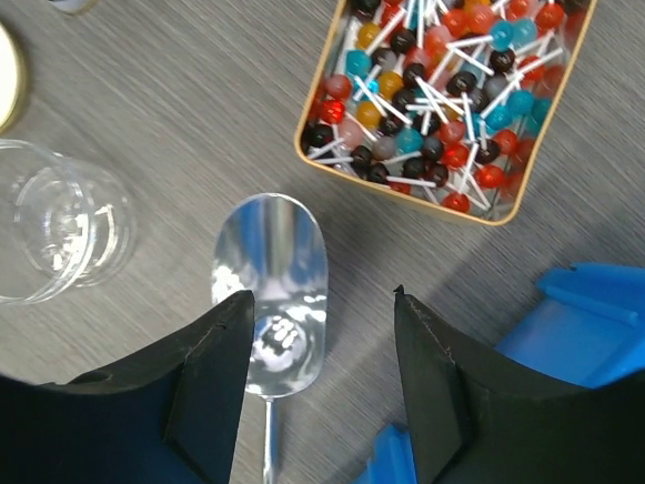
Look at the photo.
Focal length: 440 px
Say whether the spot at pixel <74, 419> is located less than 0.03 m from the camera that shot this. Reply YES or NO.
NO

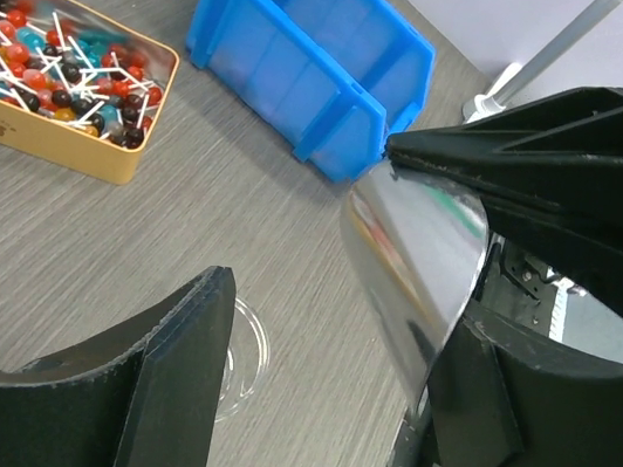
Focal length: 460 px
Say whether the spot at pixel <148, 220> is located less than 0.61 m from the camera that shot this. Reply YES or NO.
YES

